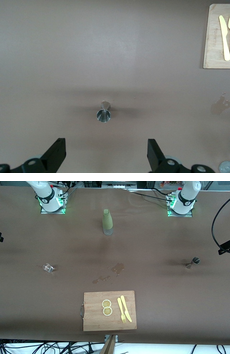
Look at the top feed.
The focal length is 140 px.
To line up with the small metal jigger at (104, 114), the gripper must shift left.
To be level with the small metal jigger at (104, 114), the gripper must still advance 31.3 centimeters.
